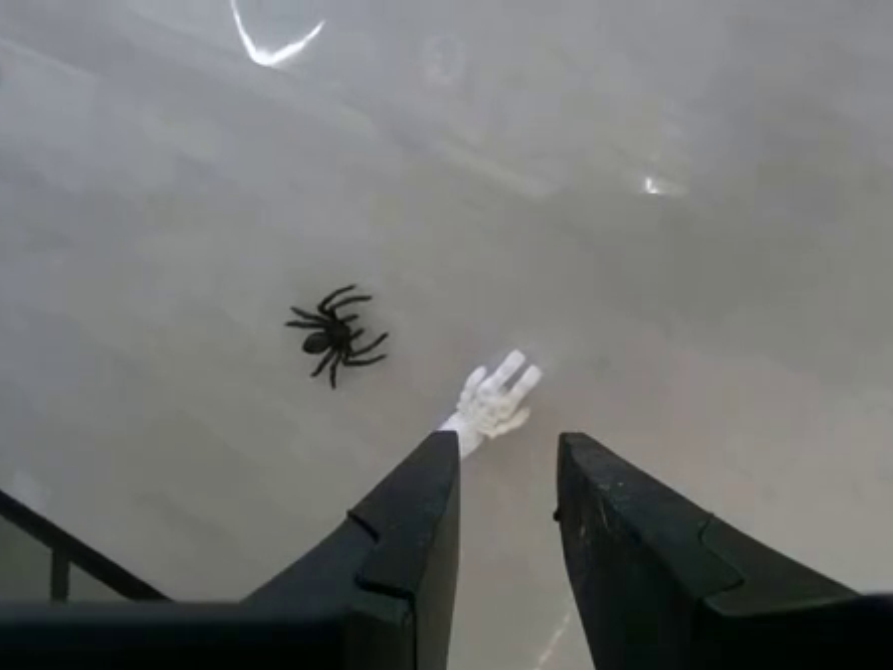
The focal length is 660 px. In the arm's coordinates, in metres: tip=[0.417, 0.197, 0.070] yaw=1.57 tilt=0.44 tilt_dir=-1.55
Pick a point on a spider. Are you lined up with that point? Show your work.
Spider: pixel (338, 332)
Where the gripper would land: (616, 353)
Gap right in the image ≈ -0.081 m
Gap up in the image ≈ -0.005 m (measured in the arm's xy plane; from this camera angle, the point appears above the landing spot)
Image right, in the arm's axes = (cos(yaw), sin(yaw)) = (cos(1.57), sin(1.57)) = (0.001, 1.000)
Image up, in the arm's axes = (-sin(yaw), cos(yaw)) = (-1.000, 0.001)
Move = gap right * image right + gap up * image up = -0.081 * (0.001, 1.000) + (-0.005) * (-1.000, 0.001) = (0.005, -0.081) m
Target = tip + move = (0.417, 0.197) + (0.005, -0.081) = (0.422, 0.116) m
Length of the move = sqrt(0.005^2 + (-0.081)^2) = 0.081 m
Lined up (within 0.02 m)? 0.081 >= 0.02, so no
